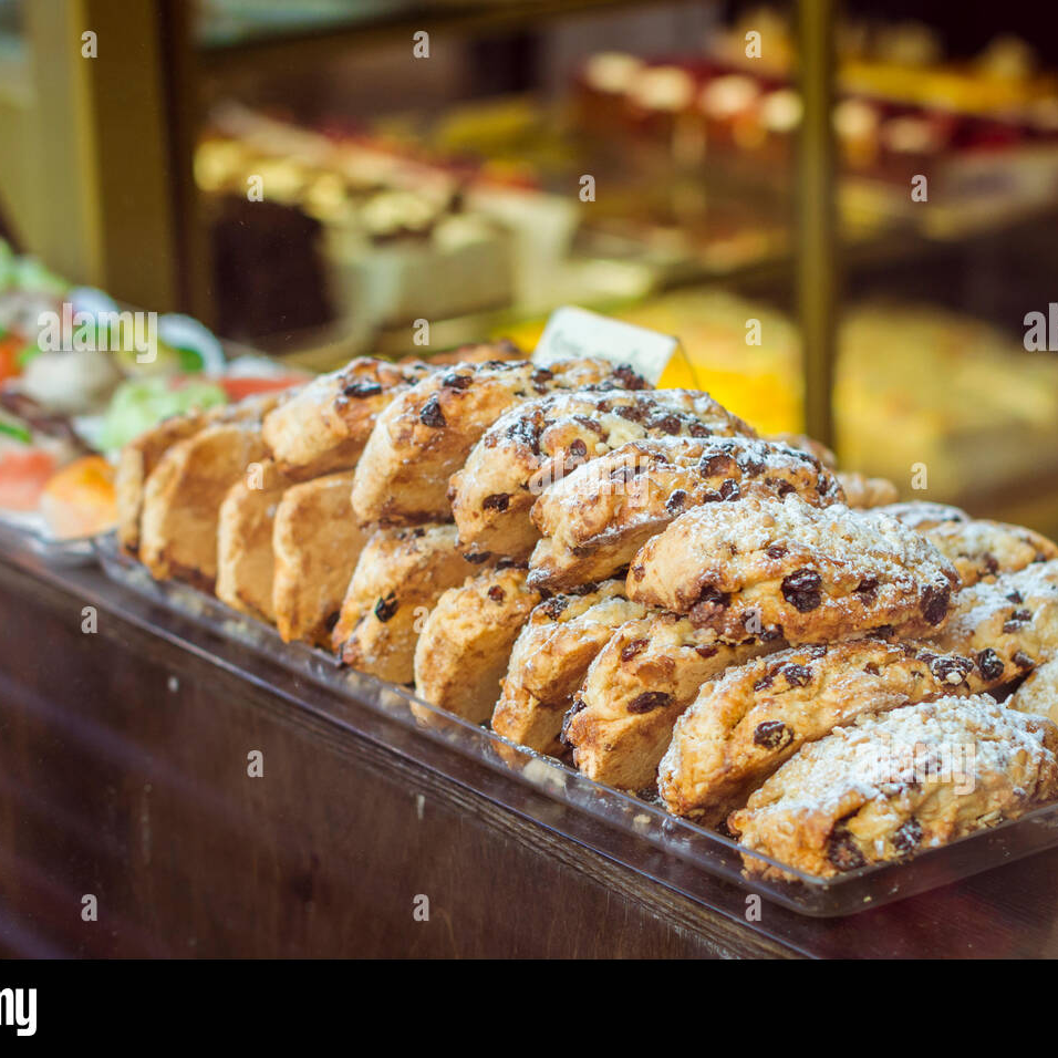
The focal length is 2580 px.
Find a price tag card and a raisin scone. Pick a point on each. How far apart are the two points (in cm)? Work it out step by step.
Price tag card: pixel (604, 341), depth ≈ 100.0 cm
Raisin scone: pixel (901, 785), depth ≈ 76.7 cm
Gap in the image plane ≈ 17.2 cm
Depth gap = 100.0 - 76.7 = 23.3 cm
Straight-line distance = √(gap in the image plane² + depth gap²) = √(17.2² + 23.3²) = 29.0 cm
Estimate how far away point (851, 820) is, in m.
0.77
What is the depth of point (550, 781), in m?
0.84
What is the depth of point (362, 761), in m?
0.90
